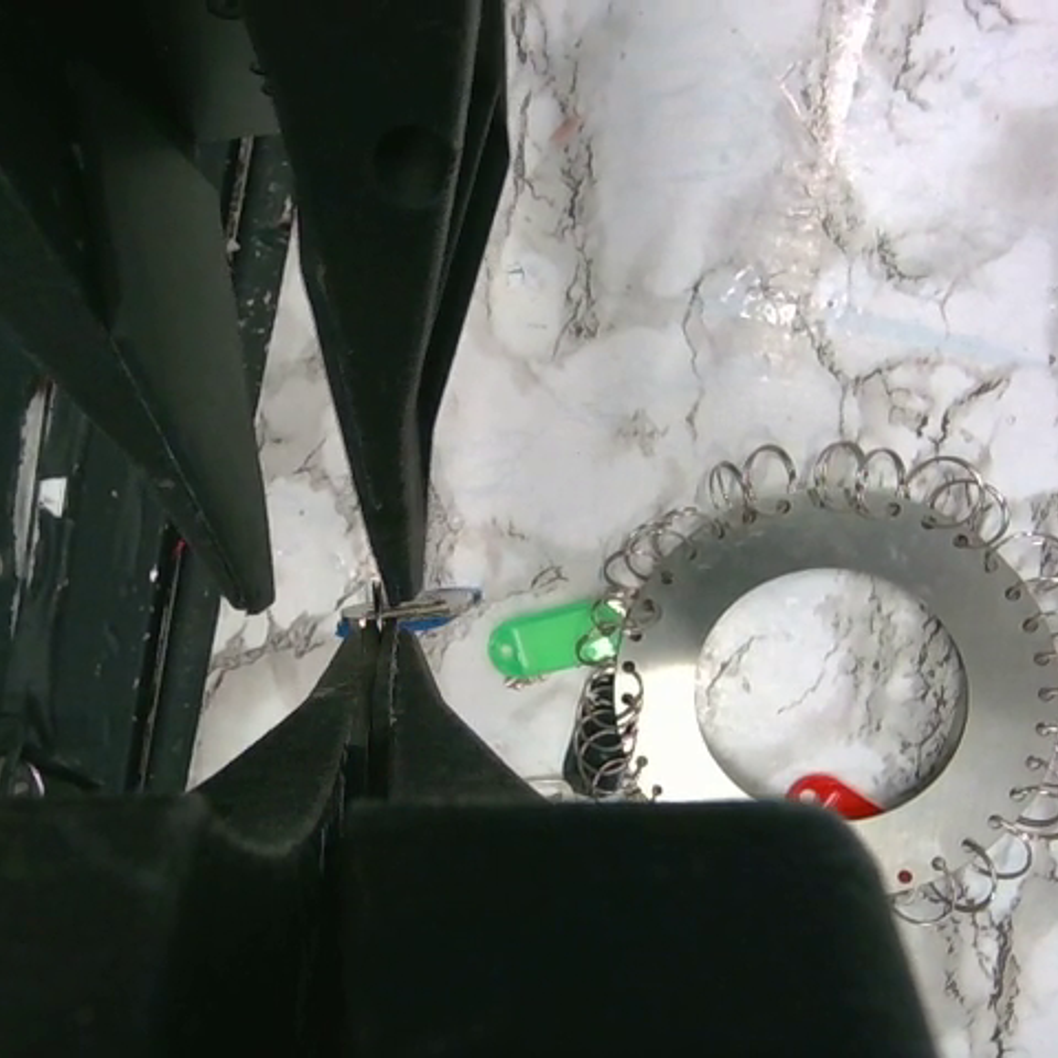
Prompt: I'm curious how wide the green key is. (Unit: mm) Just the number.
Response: 24

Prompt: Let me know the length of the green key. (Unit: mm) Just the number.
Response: 50

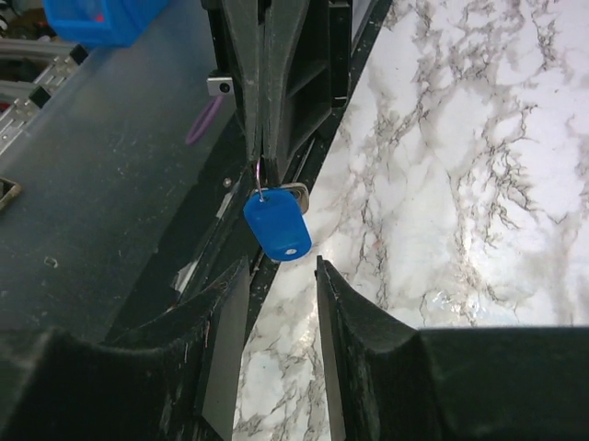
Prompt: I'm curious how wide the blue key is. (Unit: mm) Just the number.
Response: 22

